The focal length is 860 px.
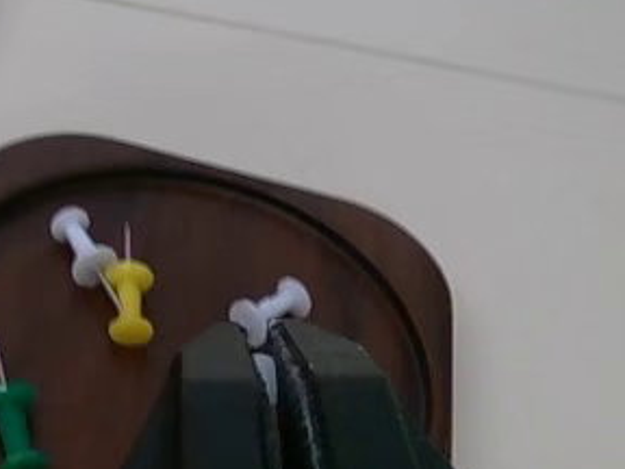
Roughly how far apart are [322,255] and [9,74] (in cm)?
9.1

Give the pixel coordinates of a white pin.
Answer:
[272,309]

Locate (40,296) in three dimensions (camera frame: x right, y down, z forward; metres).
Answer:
(-0.049, 0.011, 0.147)

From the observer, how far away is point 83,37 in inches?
8.70

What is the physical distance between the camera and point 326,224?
0.179 meters

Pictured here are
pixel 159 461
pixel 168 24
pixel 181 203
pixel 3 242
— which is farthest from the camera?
pixel 168 24

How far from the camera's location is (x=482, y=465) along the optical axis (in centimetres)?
15.9

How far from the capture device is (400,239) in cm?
18.4

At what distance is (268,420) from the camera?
76 millimetres

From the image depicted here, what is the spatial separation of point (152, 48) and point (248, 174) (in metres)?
0.050

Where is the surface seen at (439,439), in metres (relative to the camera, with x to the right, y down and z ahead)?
(0.021, 0.035, 0.151)

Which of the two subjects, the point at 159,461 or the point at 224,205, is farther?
the point at 224,205

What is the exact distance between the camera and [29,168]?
6.57 inches

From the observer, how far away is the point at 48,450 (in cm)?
12.7

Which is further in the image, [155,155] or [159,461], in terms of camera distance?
[155,155]

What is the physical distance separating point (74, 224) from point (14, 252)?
0.013m

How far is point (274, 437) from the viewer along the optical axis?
0.075 metres
